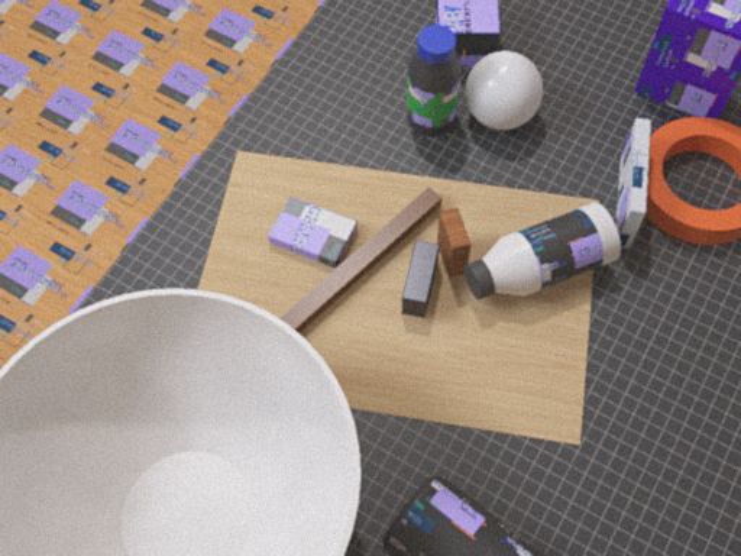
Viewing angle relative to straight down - 27°
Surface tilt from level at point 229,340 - 64°
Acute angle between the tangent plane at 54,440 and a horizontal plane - 51°
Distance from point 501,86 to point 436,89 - 2 in
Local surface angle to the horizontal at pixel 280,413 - 49°
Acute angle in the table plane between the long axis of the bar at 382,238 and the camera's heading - 47°
